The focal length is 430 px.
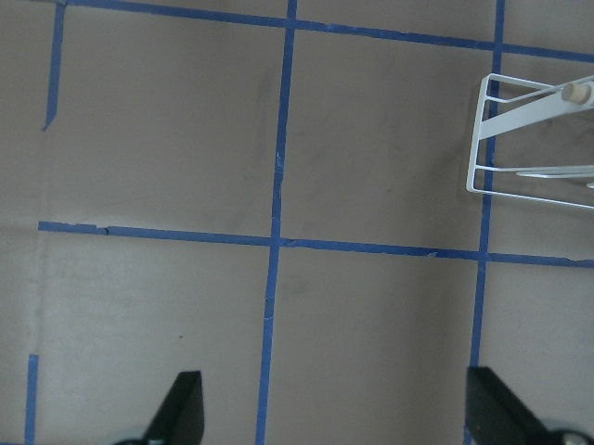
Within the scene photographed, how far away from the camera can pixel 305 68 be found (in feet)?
1.55

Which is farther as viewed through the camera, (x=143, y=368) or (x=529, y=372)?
(x=529, y=372)

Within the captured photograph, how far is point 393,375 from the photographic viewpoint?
1.602 feet

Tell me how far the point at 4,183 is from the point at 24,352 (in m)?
0.18

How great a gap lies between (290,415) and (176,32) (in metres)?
0.44

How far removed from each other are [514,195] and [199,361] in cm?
39.7

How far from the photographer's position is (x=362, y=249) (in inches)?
18.96

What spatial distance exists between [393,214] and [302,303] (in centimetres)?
14.3

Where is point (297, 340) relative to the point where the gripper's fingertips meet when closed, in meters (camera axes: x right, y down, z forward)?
(-0.013, 0.074, 0.319)

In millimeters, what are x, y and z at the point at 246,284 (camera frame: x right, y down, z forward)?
(-58, 68, 473)

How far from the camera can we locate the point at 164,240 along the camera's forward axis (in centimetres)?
46.5

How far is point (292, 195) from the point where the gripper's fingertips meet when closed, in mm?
326

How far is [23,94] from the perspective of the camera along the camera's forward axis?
17.70 inches

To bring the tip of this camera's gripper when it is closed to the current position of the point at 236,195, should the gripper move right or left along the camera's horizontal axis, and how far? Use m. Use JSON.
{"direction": "left", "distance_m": 0.080}

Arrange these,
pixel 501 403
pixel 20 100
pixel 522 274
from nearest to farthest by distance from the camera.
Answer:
pixel 501 403
pixel 20 100
pixel 522 274

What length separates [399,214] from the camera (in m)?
0.48

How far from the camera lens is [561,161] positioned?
1.622ft

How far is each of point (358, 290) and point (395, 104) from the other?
0.21 m

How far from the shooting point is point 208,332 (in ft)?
1.55

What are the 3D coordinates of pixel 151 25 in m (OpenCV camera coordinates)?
(-0.156, -0.210, 0.458)

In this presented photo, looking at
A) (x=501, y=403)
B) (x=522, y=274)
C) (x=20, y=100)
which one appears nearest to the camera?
(x=501, y=403)

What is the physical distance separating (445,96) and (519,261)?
0.21 meters

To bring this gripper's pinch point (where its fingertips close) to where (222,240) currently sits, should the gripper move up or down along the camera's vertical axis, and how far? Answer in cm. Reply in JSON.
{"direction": "up", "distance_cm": 3.8}

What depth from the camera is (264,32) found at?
1.532ft

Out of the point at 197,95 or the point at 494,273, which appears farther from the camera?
the point at 494,273

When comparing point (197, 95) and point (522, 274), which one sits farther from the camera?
point (522, 274)

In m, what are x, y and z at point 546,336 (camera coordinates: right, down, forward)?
(0.287, 0.132, 0.500)
